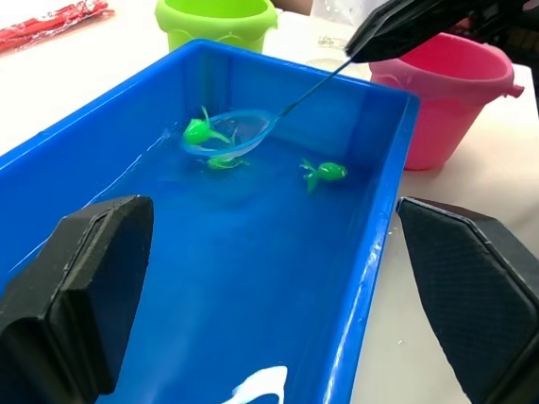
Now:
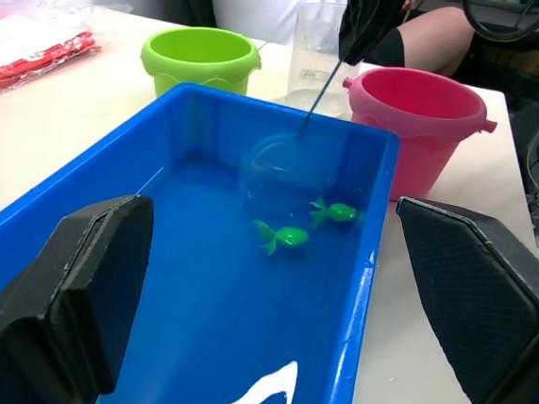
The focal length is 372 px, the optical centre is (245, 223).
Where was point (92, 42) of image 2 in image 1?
[105, 5]
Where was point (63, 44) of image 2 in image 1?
[76, 5]
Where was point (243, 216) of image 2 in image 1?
[255, 178]
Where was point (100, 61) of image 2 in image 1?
[113, 24]
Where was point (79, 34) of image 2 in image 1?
out of view
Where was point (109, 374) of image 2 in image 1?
on the gripper
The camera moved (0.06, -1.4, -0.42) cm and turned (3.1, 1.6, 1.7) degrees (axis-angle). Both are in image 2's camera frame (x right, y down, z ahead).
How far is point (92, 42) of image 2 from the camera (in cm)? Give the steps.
Same point in image 1: (105, 5)
Lens distortion: small
Without the rotation = (105, 5) rotated by (-3.1, -1.6, -1.7) degrees = (91, 33)
Parallax in y = 33 − 42 = -9 px, too small to triangulate
Depth ≈ 53.2 cm
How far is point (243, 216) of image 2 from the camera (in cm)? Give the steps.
Same point in image 1: (255, 178)
Lens distortion: small
Without the rotation = (255, 178) rotated by (-3.1, -1.6, -1.7) degrees = (244, 198)
Parallax in y = 198 − 216 = -18 px
Pixels from centre = 198 − 223 = -25 px
Depth = (focal length × move down − pixels from centre × move ahead) ÷ parallax = (372 × (-1.4) − (-25) × (-0.42)) ÷ (-18) = (-520.8 − 10.5) ÷ (-18) = -531.3 ÷ (-18) = 29.5 cm
